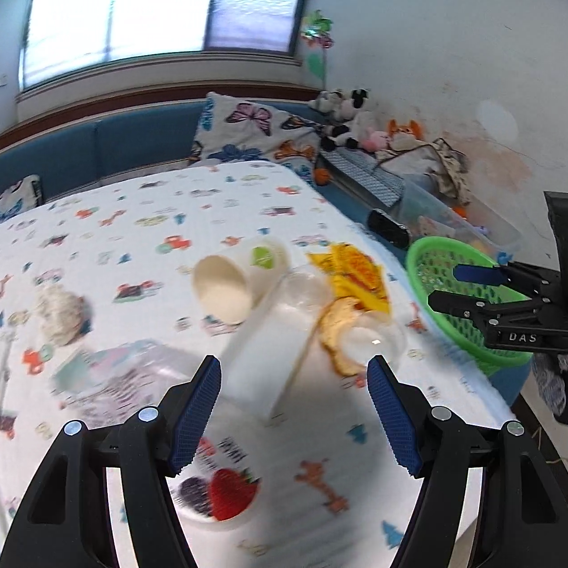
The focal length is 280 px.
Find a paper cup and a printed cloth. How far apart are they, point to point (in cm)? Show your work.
Paper cup: pixel (231, 281), depth: about 26.5 cm
Printed cloth: pixel (333, 498), depth: about 16.0 cm
Difference across the image: about 18.5 cm
Depth difference = 26.5 - 16.0 = 10.5 cm
Total distance = sqrt(difference across the image^2 + depth difference^2) = sqrt(18.5^2 + 10.5^2) = 21.3 cm
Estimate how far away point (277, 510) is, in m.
0.150
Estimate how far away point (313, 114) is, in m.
1.230
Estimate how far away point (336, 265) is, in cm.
25.6
